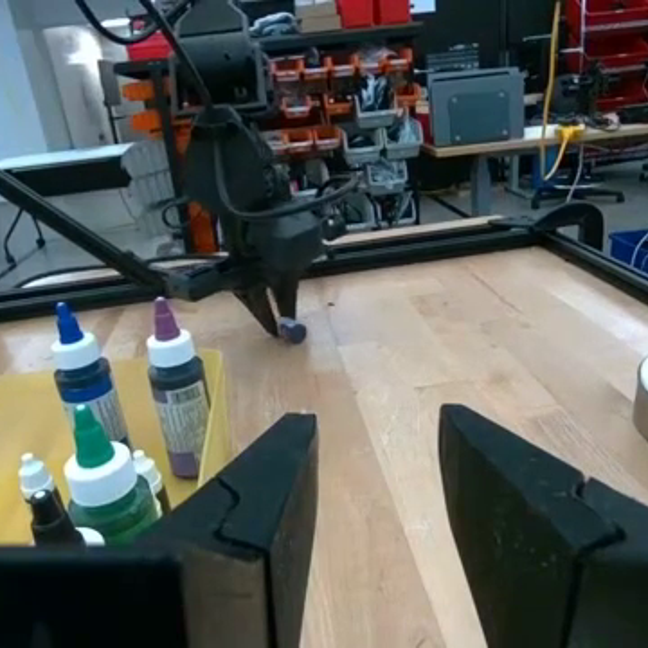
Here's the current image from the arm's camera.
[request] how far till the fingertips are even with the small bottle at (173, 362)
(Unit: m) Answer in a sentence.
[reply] Along the gripper's pointing direction, the small bottle at (173, 362) lies ahead of the fingertips by 0.223 metres.
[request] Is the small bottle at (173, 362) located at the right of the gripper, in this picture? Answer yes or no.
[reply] No.
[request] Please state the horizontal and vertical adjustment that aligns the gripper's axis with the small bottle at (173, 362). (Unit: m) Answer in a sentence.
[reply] The sideways and vertical offset from the gripper's axis to the small bottle at (173, 362) is 0.102 metres to the left and 0.087 metres down.
